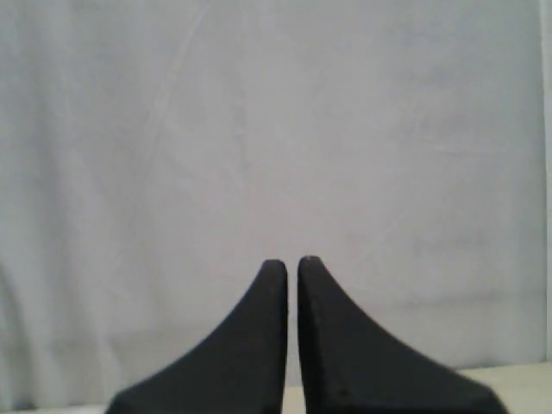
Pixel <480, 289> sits 68.1 centimeters from the camera.
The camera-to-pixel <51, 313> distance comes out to 72.8 centimeters.
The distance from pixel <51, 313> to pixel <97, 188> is 22.7 centimeters.
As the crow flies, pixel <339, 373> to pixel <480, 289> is 70.8 centimeters.
